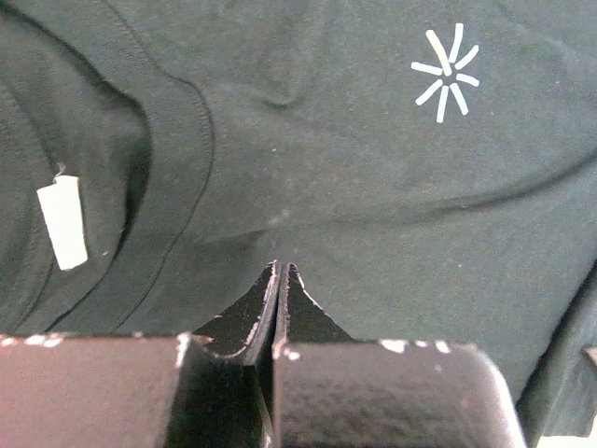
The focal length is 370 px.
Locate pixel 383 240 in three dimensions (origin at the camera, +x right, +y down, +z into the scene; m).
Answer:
(0.050, 0.007, 0.211)

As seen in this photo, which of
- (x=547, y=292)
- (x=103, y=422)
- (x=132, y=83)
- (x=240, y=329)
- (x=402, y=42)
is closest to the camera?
(x=103, y=422)

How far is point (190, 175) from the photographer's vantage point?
15.1 centimetres

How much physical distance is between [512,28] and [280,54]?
0.160 m

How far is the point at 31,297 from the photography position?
0.468 ft

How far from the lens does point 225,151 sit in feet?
0.511

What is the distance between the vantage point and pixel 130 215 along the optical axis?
0.149 m

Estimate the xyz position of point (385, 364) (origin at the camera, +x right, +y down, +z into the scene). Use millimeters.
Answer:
(8, 12, 32)

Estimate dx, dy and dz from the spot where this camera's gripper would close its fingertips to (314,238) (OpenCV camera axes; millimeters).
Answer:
(14, -12, 41)

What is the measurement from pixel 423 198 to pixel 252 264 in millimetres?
108

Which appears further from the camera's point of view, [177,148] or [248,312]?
[177,148]

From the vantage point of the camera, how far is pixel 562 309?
1.038 ft

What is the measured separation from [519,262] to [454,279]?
65 mm

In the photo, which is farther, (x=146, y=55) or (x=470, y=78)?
(x=470, y=78)

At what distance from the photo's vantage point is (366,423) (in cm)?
2.9

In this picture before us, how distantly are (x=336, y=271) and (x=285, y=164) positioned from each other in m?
0.067

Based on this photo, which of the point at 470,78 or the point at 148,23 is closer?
the point at 148,23

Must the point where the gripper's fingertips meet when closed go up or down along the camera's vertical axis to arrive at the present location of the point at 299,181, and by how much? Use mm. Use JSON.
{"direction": "up", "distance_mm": 40}

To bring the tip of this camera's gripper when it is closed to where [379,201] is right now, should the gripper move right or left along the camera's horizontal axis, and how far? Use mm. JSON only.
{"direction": "right", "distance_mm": 50}

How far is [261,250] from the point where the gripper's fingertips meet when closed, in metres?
0.034

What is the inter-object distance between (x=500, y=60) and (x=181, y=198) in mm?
209

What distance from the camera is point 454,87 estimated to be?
0.212 m

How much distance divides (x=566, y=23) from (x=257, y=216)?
9.97 inches

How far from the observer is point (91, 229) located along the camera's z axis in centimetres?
14.4

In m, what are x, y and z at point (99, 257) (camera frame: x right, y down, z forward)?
(-0.079, 0.012, 0.146)

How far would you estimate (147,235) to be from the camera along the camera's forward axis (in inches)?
6.06

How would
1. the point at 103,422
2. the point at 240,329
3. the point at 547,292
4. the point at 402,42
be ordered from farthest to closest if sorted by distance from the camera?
the point at 547,292 > the point at 402,42 > the point at 240,329 > the point at 103,422
